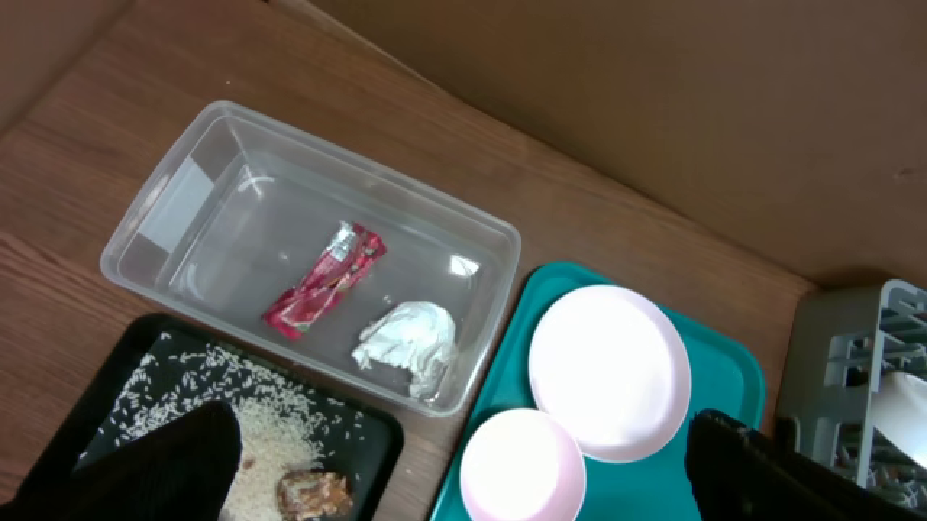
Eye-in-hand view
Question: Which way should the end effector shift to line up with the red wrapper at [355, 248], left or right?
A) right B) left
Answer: B

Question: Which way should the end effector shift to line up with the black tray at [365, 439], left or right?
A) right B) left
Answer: B

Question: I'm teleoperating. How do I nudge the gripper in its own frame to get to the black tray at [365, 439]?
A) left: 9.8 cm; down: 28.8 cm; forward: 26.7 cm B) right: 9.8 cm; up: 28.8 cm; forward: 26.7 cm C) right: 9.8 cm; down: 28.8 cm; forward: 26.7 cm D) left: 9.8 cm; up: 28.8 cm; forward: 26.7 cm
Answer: A

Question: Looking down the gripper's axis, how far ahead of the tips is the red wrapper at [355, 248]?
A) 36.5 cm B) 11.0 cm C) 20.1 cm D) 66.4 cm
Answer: A

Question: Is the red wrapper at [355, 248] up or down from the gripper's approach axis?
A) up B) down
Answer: B

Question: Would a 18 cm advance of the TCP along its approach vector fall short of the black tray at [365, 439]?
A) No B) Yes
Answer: B

